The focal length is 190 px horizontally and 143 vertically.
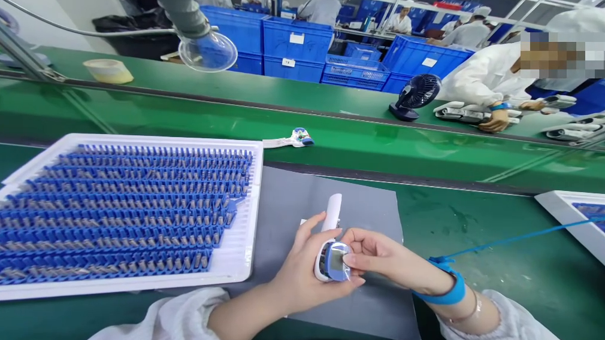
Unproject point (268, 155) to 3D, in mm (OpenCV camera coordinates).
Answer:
(-92, -53, 494)

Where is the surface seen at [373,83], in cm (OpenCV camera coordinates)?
(70.7, -114.4, 175.6)

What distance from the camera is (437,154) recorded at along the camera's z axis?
1.267 metres

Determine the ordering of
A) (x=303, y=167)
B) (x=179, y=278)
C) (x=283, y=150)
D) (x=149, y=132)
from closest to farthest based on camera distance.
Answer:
(x=179, y=278)
(x=303, y=167)
(x=283, y=150)
(x=149, y=132)

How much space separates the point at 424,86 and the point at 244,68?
166.8 cm

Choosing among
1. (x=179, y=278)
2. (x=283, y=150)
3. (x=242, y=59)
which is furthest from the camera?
(x=242, y=59)

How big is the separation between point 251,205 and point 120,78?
81.6 centimetres

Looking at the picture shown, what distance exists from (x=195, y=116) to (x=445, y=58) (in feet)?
6.668

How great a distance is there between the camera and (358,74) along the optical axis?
1.678m

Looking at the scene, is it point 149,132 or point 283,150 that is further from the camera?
point 149,132

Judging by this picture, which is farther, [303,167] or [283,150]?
[283,150]

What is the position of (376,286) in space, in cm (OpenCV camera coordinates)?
(11.9, 24.7, 31.5)

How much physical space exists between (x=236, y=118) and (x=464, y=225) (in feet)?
3.033

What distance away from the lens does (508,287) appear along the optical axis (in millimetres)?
346

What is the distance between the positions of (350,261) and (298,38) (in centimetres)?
192.0

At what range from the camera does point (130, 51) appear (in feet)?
5.068

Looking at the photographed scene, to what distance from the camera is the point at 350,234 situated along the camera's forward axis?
0.842 ft

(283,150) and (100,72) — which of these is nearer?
(283,150)

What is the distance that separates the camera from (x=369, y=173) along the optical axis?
474 mm

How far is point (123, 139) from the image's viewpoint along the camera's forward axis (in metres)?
0.395

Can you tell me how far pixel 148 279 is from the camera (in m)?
0.244

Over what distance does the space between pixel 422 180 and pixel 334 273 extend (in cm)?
40.1

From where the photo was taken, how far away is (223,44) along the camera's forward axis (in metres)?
0.557
